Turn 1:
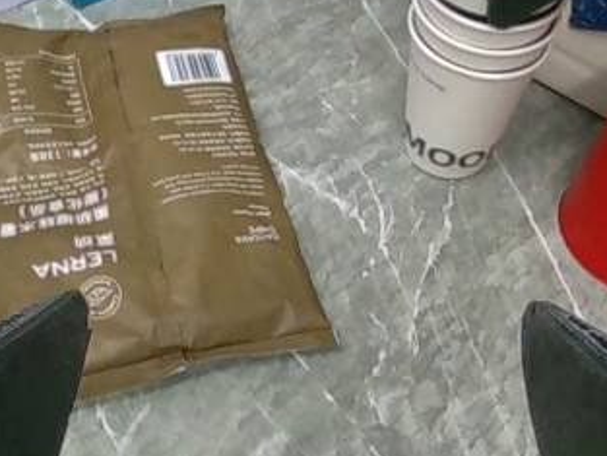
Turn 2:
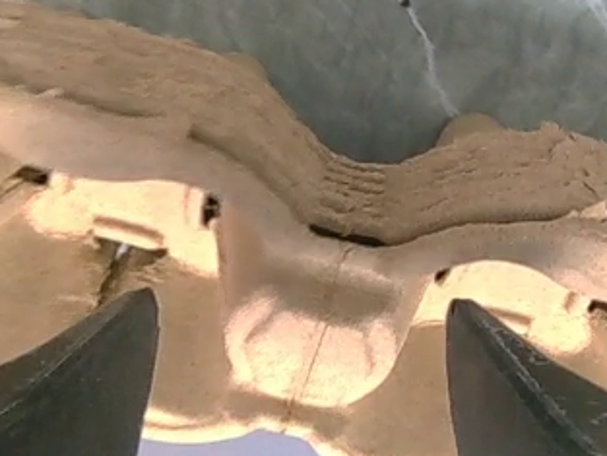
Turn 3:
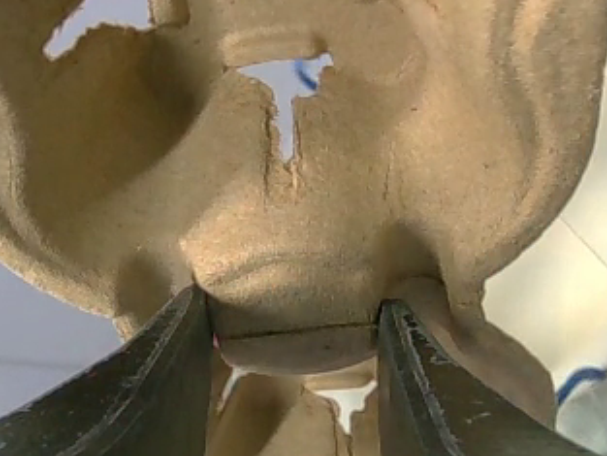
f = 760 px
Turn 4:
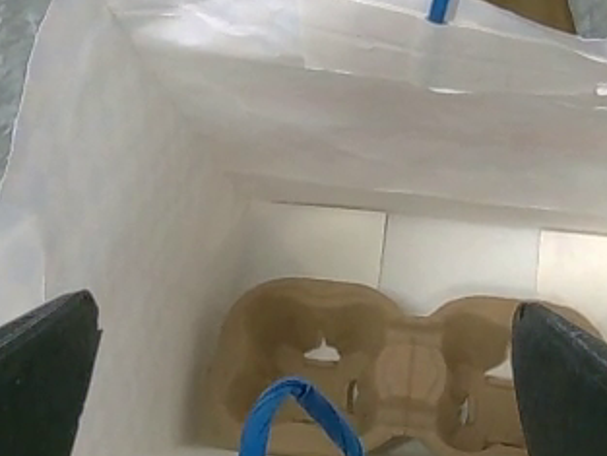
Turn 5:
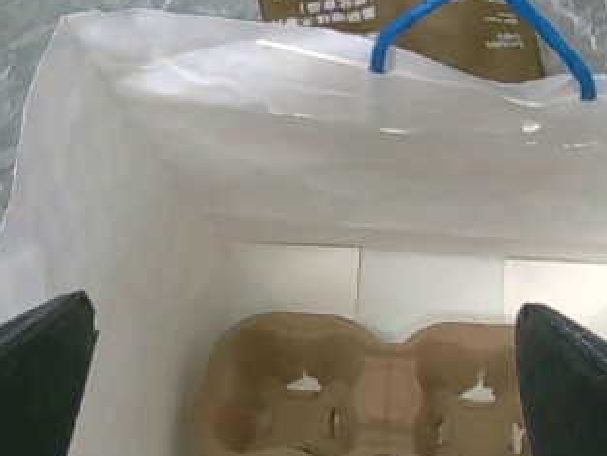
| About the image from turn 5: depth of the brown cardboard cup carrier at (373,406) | 16.6 inches |
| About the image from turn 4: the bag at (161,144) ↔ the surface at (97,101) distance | 2.5 inches |
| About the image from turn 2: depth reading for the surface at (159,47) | 5.8 inches |
